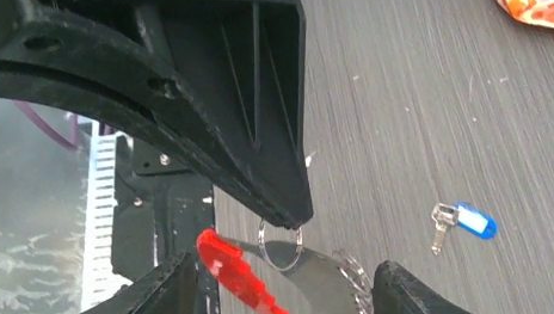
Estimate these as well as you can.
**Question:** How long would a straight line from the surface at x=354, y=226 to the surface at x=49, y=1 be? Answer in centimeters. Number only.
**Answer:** 42.0

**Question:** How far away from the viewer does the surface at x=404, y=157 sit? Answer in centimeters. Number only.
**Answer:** 53.9

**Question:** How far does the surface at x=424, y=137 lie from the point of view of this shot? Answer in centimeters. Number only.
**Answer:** 54.9

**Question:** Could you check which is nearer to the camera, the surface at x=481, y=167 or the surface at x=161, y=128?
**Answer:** surface at x=161, y=128

